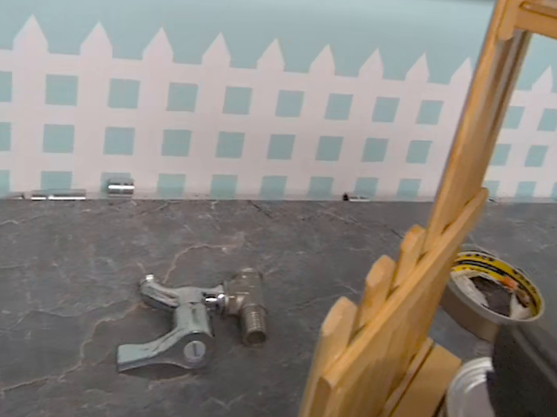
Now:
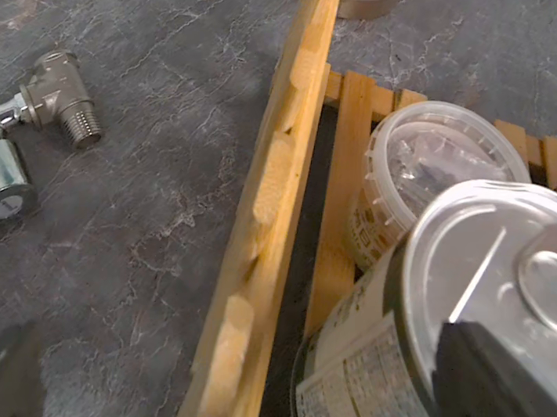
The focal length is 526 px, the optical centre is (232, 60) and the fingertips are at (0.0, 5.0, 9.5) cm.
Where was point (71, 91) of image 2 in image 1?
[254, 297]
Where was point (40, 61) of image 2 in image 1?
[240, 271]
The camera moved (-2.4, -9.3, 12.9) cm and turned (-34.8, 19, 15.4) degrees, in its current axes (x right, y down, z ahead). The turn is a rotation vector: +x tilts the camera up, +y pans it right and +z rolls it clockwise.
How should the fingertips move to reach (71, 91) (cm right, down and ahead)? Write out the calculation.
Same point in image 1: (254, 297)
Lens distortion: small, but non-square pixels can throw off triangulation
Depth by eye ≈ 28.7 cm
Right of the camera = (x − centre x) × depth ÷ focal length = (71 − 232) × 28.7 ÷ 526 = -8.8 cm
Down from the camera = (y − centre y) × depth ÷ focal length = (91 − 60) × 28.7 ÷ 526 = 1.7 cm
Offset = (right, down, depth) − fingertips = (-8.8, 1.7, 28.7) − (0.0, 5.0, 9.5) = (-8.8, -3.3, 19.2) cm
Is that point where the fingertips would close? no
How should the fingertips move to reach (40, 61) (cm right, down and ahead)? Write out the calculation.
Same point in image 1: (240, 271)
Lens distortion: small, but non-square pixels can throw off triangulation
Depth by eye ≈ 29.2 cm
Right of the camera = (x − centre x) × depth ÷ focal length = (40 − 232) × 29.2 ÷ 526 = -10.7 cm
Down from the camera = (y − centre y) × depth ÷ focal length = (61 − 60) × 29.2 ÷ 526 = 0.1 cm
Offset = (right, down, depth) − fingertips = (-10.7, 0.1, 29.2) − (0.0, 5.0, 9.5) = (-10.7, -4.9, 19.7) cm
Is that point where the fingertips would close? no
